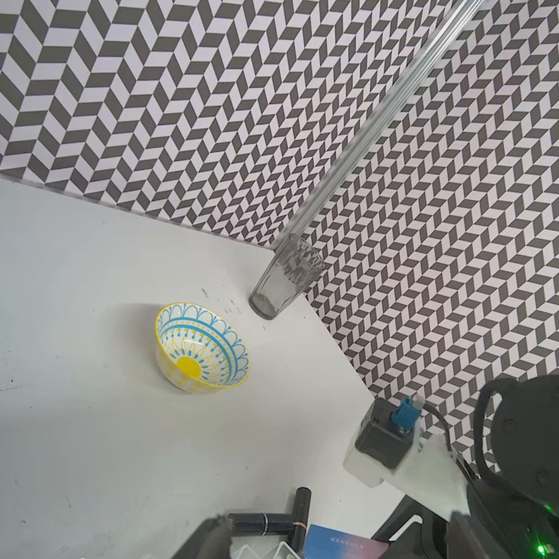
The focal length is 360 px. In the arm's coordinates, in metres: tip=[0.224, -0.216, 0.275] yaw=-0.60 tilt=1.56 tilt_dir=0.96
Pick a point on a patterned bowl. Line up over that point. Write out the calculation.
Patterned bowl: at (202, 354)
Spot straight below the gripper: below the image
Error right in the image ≈ -0.015 m
Error up in the image ≈ 0.344 m
Image right, in the arm's axes = (cos(yaw), sin(yaw)) = (cos(-0.60), sin(-0.60)) = (0.825, -0.565)
Image up, in the arm's axes = (-sin(yaw), cos(yaw)) = (0.565, 0.825)
Move = error right × image right + error up × image up = -0.015 × (0.825, -0.565) + 0.344 × (0.565, 0.825) = (0.182, 0.292) m
New position = tip + move = (0.224, -0.216) + (0.182, 0.292) = (0.406, 0.076) m
Length of the move = √(0.182² + 0.292²) = 0.344 m
Lined up before moving (within 0.02 m)? 0.344 ≥ 0.02, so no
